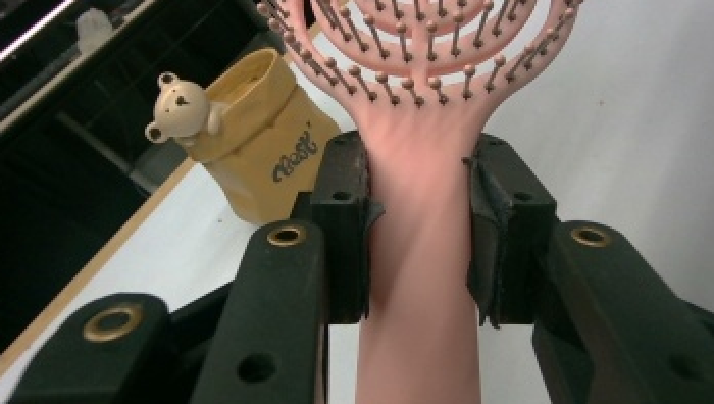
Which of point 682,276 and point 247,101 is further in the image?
point 247,101

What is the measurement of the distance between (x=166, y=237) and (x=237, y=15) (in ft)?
5.223

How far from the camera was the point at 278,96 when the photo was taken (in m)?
0.241

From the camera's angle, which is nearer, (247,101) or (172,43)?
(247,101)

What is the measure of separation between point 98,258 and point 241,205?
0.928 feet

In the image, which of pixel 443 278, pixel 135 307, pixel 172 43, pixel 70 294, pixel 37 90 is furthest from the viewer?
pixel 172 43

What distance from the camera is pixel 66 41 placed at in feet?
4.612

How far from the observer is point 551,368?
7.2 cm

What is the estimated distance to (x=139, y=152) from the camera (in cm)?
156.8

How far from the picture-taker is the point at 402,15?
0.283 feet

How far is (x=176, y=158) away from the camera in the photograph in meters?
1.651

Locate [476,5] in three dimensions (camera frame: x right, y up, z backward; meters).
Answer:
(0.024, 0.040, -0.088)

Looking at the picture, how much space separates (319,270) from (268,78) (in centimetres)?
19.1

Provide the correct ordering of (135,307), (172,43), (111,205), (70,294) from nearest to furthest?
1. (135,307)
2. (70,294)
3. (111,205)
4. (172,43)

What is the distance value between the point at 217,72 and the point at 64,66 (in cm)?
54.3

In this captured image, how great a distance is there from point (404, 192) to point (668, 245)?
107 millimetres

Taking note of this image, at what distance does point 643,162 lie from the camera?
0.533ft

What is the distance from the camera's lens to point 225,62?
1.725m

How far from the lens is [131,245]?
39.7cm

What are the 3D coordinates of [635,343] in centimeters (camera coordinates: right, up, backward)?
(3.3, -1.7, -5.0)

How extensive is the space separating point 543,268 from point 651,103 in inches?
5.98

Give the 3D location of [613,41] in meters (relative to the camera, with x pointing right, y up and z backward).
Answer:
(0.130, 0.081, -0.213)

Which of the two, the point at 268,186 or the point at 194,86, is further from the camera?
the point at 268,186
